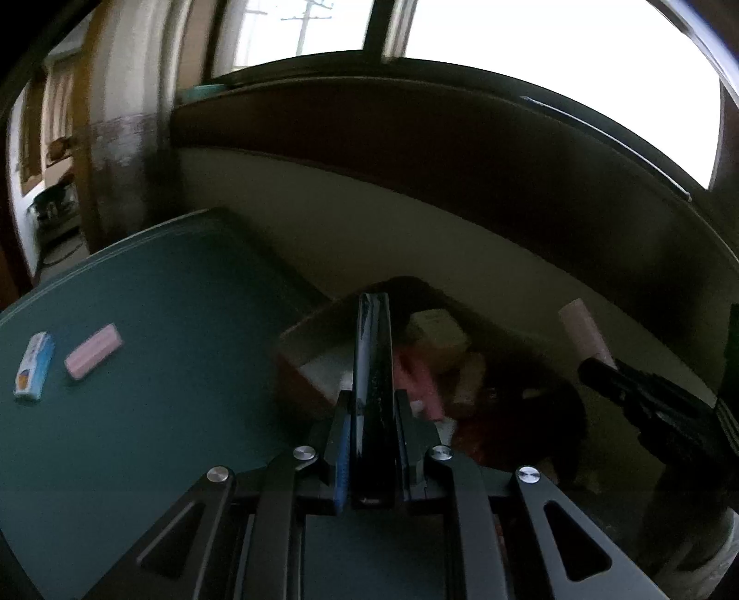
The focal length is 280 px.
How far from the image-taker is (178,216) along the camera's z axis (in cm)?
57.2

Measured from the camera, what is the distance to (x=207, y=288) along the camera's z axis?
11.52 inches

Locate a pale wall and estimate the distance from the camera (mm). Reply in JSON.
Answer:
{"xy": [416, 231], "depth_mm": 249}

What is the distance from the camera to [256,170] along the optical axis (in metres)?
0.336

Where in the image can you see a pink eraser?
[93, 351]

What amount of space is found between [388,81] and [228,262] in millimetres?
286

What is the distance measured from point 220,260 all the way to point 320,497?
13.95 inches

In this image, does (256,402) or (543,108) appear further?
(256,402)

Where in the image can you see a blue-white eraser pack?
(35, 372)

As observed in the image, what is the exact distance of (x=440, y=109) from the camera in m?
0.170

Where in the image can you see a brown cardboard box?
(296, 335)

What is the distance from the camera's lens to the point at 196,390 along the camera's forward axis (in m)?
0.202

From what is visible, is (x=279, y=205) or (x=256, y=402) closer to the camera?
(x=256, y=402)

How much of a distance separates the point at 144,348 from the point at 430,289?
11.50 inches

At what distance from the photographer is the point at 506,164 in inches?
6.54

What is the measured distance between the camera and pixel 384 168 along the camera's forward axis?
0.228 meters

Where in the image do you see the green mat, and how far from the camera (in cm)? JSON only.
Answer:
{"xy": [162, 323], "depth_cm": 24.0}

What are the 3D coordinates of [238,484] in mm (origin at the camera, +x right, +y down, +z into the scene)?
(-39, 47, 66)

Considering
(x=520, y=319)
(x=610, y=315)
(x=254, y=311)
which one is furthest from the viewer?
(x=254, y=311)

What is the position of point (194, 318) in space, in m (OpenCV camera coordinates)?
(-0.186, -0.005, 0.256)

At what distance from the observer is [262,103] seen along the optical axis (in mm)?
261

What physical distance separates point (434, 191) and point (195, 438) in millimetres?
274
